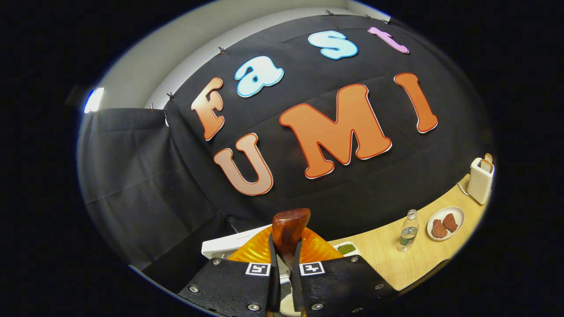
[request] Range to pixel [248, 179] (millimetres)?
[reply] It's roughly 646mm from the lens.
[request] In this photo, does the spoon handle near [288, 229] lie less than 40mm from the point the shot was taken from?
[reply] No
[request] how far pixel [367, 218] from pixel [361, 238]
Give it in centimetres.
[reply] It comes to 11.3cm.
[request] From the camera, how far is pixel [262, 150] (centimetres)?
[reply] Close to 57.1cm.
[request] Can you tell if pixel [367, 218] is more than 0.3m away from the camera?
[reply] Yes
